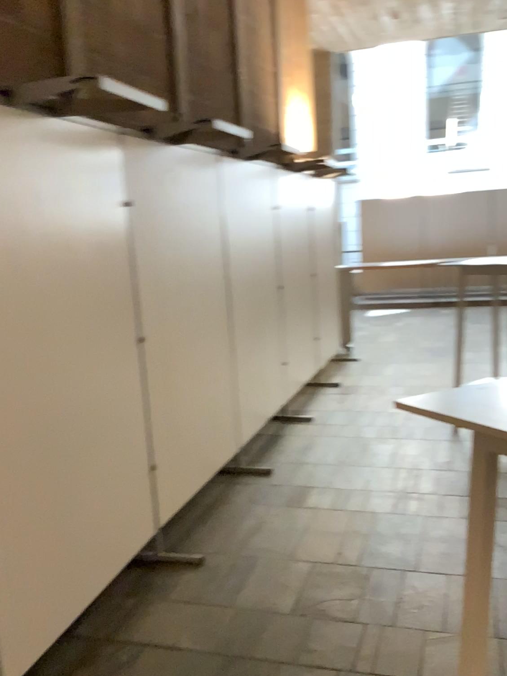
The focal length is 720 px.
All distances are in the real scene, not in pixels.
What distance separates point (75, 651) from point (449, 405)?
2026 millimetres

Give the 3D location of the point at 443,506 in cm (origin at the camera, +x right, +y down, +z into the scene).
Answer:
(99, 88, 382)

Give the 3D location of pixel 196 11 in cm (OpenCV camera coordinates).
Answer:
(-33, -191, 424)

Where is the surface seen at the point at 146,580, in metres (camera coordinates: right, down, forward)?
(-0.48, 1.08, 3.21)

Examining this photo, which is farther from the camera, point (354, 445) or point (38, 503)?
point (354, 445)

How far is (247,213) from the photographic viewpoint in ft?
14.7

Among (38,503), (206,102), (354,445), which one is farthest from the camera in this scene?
(354,445)

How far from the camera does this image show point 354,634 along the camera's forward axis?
2668mm

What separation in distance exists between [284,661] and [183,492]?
1.34 m

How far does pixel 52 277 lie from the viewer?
99.0 inches

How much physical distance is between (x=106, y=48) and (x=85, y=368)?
1671mm

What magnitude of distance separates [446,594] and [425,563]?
0.27m

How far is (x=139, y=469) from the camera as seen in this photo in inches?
129

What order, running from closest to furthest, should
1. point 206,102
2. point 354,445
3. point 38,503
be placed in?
point 38,503 < point 206,102 < point 354,445

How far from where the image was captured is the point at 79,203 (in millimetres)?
2699

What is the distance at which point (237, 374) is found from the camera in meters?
4.33

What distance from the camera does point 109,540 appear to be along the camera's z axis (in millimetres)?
2970

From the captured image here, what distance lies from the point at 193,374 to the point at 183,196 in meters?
0.94

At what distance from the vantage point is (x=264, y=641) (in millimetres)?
2662

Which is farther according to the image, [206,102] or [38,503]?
[206,102]

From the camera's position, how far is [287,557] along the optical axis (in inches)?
132

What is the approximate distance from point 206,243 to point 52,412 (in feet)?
5.67

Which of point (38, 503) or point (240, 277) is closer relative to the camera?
point (38, 503)
